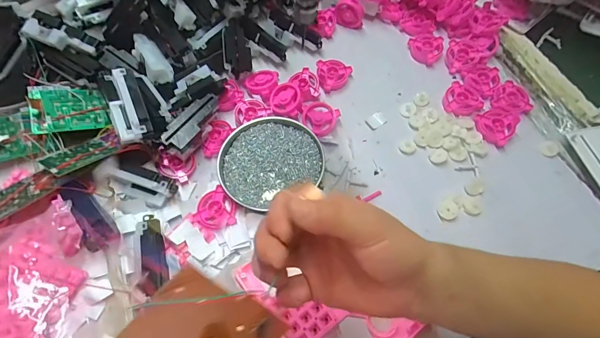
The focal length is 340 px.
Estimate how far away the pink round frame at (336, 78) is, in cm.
51.6
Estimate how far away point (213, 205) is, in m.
0.417
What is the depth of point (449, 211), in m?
0.424
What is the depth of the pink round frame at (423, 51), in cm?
53.6
